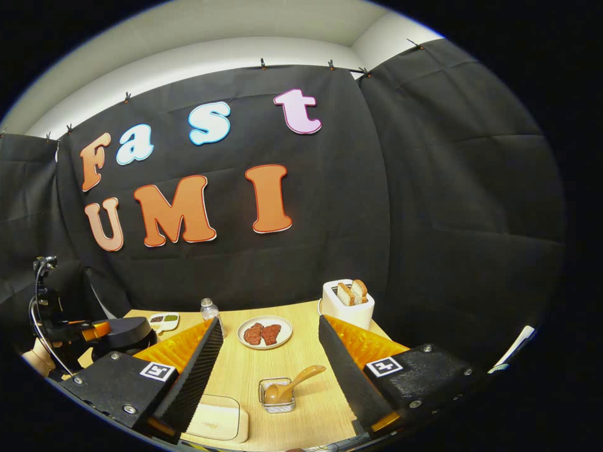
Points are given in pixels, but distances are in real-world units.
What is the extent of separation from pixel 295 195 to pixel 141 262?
0.84 metres

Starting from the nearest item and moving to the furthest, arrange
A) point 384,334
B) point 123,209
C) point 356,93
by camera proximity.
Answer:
1. point 384,334
2. point 123,209
3. point 356,93

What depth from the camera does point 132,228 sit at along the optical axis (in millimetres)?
704

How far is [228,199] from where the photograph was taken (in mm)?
788

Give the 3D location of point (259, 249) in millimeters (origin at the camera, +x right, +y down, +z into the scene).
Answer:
(-183, 116, 853)

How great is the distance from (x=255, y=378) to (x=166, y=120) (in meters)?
1.21

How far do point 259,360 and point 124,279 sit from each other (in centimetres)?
90.5

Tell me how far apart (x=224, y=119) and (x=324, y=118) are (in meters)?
0.45

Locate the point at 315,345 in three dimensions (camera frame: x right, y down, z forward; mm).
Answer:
(64, 448, 562)

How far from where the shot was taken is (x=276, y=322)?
70.8 centimetres

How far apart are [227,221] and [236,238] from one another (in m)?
0.09

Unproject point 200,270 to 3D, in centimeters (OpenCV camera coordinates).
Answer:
(-45.4, 23.2, 81.4)

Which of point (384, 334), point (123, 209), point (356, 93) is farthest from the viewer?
point (356, 93)

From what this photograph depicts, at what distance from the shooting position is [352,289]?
607 mm

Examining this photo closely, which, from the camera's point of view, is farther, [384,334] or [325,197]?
[325,197]

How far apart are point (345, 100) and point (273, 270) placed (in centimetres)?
100.7

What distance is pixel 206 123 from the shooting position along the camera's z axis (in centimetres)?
70.7

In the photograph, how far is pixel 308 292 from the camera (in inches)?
36.87

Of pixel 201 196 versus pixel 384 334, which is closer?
pixel 384 334

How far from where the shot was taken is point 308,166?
0.83 meters

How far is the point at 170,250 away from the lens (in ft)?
2.52

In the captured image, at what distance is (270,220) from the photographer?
84.1cm

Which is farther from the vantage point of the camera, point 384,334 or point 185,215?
point 185,215
